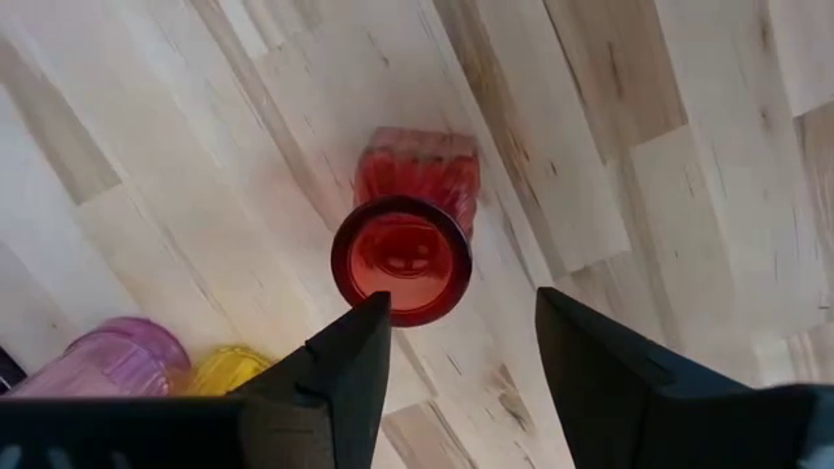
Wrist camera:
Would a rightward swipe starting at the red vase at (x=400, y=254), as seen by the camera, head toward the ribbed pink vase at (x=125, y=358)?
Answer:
no
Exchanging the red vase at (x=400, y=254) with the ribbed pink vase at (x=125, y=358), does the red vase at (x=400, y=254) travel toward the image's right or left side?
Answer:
left
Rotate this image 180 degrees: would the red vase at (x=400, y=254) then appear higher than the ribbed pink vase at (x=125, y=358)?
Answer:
no
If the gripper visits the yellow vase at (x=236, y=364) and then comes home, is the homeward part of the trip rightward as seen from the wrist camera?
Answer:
yes
